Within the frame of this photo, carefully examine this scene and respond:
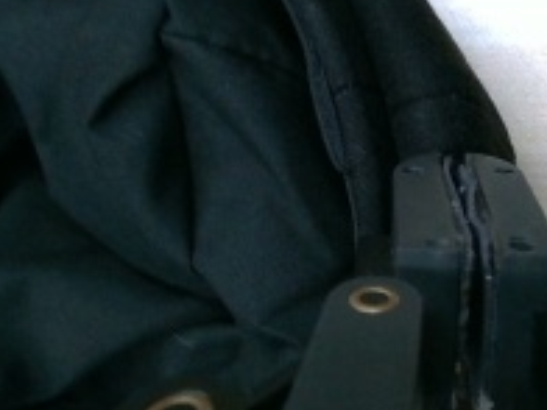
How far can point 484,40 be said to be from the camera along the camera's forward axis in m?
0.17

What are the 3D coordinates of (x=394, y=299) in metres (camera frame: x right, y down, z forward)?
(0.014, 0.011, 0.071)

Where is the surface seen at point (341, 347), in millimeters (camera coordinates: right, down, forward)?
(7, 15, 64)

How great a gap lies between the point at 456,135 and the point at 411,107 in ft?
0.04

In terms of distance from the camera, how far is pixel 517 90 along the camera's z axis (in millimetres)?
159

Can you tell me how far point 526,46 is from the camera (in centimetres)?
15.9

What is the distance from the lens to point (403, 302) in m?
0.07

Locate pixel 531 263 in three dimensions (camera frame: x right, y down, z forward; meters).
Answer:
(0.032, 0.008, 0.072)

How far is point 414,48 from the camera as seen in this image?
0.430ft

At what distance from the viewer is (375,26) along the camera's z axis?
139 mm

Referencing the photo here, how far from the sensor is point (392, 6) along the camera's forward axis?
0.14 m

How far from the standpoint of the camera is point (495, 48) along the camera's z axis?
163 mm

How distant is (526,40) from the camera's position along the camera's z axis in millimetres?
159
